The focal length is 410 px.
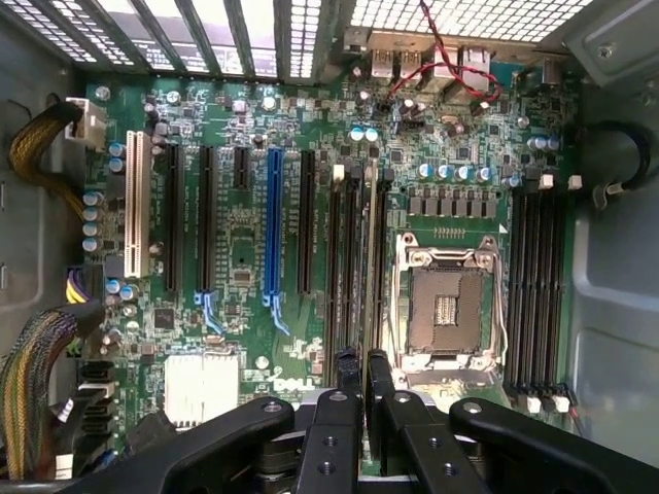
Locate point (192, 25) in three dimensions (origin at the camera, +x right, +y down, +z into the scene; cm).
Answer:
(-6.4, -10.6, 18.8)

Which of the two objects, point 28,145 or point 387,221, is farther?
point 387,221

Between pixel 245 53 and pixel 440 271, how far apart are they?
0.580 ft

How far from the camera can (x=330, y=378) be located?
0.864 ft

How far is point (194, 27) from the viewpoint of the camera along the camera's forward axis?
19.0 cm

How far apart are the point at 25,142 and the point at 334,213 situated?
0.531 ft

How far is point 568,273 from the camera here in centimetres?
28.1

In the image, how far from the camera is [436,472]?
7.4 centimetres

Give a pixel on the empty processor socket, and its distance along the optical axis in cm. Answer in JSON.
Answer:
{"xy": [445, 310], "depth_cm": 27.2}

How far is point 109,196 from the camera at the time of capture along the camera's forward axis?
0.805 ft

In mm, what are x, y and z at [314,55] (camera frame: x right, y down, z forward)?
(-7, -104, 214)

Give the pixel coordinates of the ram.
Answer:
(370, 258)

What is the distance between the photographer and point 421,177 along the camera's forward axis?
0.265 meters

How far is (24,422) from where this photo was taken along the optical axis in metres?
0.171

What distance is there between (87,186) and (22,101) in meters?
0.058

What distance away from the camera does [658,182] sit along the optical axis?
0.220 meters

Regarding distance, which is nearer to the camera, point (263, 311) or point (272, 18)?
point (272, 18)

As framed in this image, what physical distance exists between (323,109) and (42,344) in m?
0.198

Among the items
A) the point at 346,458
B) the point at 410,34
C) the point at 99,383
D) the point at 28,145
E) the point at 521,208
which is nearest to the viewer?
the point at 346,458
